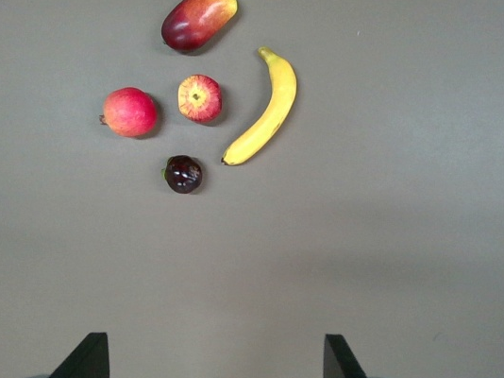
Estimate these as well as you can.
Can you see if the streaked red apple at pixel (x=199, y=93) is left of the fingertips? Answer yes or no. Yes
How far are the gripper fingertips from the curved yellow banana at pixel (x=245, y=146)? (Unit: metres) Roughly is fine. My estimate: 0.44 m.
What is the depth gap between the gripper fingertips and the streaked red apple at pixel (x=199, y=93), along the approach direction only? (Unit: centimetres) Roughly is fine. About 39 cm, forward only.
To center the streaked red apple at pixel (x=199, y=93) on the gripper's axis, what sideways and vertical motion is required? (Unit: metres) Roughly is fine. It's 0.05 m left and 0.21 m up in the gripper's frame.
